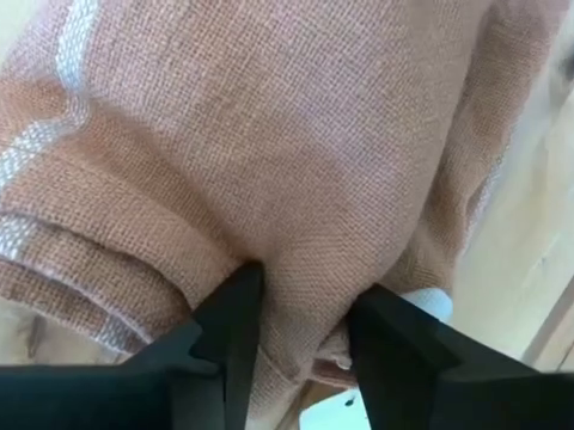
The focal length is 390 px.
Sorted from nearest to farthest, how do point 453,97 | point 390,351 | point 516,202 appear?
point 390,351 < point 453,97 < point 516,202

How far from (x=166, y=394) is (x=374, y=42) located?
0.260 feet

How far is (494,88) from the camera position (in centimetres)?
12.1

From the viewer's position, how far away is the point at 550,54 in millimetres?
143

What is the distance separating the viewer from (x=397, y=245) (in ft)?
0.312

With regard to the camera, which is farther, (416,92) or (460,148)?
(460,148)

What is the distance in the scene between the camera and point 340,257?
9.1 cm

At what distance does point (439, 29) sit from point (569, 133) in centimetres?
8.9

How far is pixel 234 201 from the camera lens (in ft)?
0.308

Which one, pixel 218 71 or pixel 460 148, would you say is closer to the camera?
pixel 218 71

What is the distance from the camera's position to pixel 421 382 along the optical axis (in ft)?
0.208

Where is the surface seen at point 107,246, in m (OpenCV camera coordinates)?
(-0.040, 0.007, 0.082)

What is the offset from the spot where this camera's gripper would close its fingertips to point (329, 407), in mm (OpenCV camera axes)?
(10, 45, 19)

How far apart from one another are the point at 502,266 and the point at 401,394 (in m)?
0.097

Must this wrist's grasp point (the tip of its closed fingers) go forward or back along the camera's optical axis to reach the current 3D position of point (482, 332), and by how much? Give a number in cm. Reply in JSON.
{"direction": "forward", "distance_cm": 3.7}

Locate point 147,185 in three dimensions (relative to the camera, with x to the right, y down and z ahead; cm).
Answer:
(-3.3, -0.7, 9.0)

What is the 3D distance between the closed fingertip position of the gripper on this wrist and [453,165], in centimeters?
5.8

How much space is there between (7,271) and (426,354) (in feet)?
0.285

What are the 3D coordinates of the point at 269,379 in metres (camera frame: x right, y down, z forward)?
(-0.005, 0.044, 0.103)

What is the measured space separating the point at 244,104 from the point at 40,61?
50 millimetres

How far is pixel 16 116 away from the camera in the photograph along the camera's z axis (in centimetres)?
8.5

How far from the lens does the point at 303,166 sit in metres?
0.092

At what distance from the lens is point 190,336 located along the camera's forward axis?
65mm

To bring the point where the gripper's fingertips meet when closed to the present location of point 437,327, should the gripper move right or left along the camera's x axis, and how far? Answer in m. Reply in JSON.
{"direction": "right", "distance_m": 0.024}

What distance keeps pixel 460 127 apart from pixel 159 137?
0.088m

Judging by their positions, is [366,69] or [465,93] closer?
[366,69]

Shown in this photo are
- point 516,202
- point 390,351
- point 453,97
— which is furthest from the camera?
point 516,202
